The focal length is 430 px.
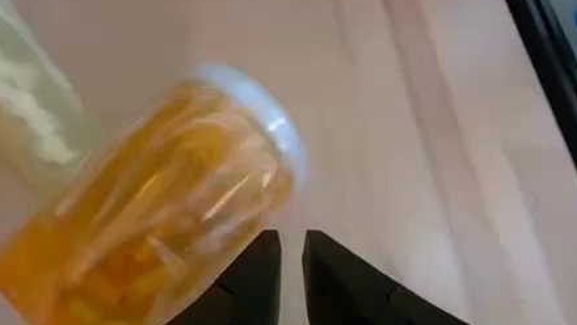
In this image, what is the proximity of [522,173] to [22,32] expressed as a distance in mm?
198

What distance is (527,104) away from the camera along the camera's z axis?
8.53 inches

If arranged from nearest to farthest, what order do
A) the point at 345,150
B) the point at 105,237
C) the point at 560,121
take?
1. the point at 105,237
2. the point at 345,150
3. the point at 560,121

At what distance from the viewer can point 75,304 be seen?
94 millimetres

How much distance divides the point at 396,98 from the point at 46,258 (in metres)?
0.142

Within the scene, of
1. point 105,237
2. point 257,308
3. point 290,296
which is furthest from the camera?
point 290,296

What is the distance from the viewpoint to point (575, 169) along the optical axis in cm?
21.2

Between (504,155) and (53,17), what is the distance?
0.609ft

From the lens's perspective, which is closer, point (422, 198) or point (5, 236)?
point (5, 236)

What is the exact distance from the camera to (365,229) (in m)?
0.147

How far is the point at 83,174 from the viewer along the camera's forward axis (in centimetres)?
10.7

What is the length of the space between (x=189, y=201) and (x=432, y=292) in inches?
3.57

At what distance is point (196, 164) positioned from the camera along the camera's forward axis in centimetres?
11.2

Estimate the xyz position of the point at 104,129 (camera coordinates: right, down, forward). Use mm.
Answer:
(-54, -10, 121)

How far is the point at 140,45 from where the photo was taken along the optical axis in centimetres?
14.2

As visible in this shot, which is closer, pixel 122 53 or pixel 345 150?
pixel 122 53

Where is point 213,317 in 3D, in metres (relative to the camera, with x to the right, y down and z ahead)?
(-0.011, 0.023, 0.061)

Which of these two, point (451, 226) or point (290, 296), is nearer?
point (290, 296)

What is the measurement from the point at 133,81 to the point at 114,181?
1.69 inches

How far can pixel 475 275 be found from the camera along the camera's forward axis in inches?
6.10

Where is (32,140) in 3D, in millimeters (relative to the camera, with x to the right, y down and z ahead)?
(-67, -6, 106)

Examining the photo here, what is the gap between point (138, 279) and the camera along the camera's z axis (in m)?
0.100

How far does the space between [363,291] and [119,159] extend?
0.071m
